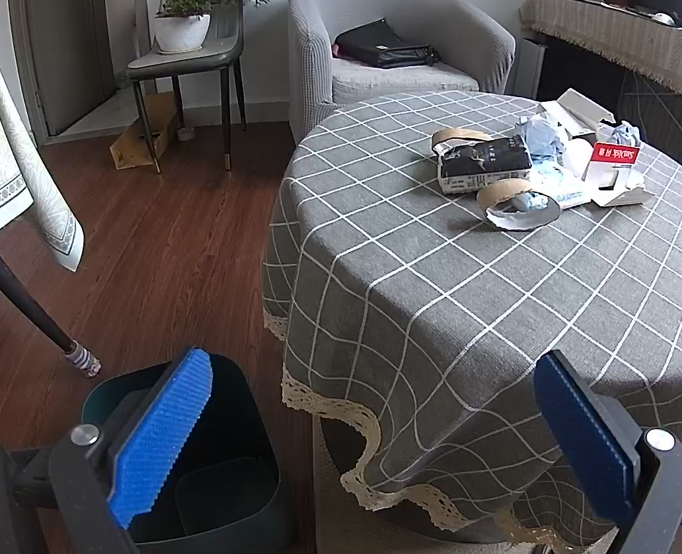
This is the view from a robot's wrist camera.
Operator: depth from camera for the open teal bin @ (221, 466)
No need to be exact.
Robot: The depth is 0.62 m.
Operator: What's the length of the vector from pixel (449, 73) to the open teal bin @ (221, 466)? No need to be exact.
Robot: Looks like 1.25 m.
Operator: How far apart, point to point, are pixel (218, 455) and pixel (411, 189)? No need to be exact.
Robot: Roughly 0.55 m in a straight line.
